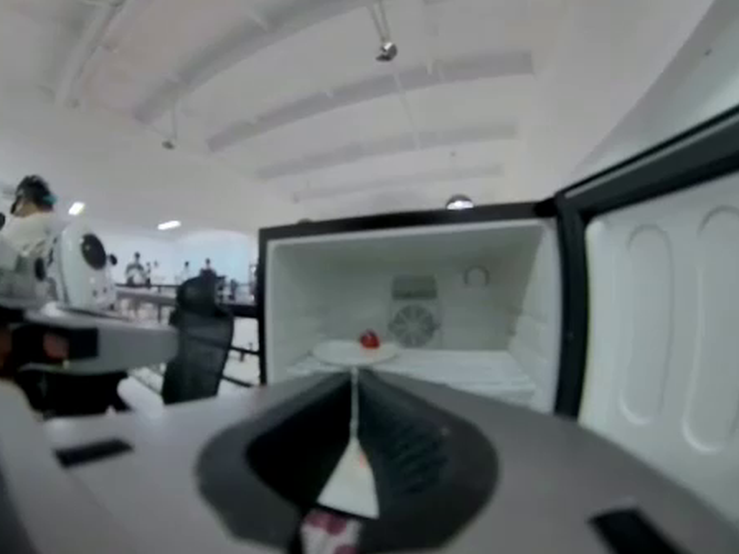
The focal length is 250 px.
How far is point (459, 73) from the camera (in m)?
2.552
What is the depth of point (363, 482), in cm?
32.4
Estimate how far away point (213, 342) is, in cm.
86.3
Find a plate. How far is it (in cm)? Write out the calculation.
Pixel: (337, 352)
Opposite edges: (312, 353), (398, 353)
Size in pixels = 398 - 312 = 86 px
Real size: about 14.7 cm
Distance = focal length * real size / size in pixels = 250 * 14.7 / 86 = 42.7 cm
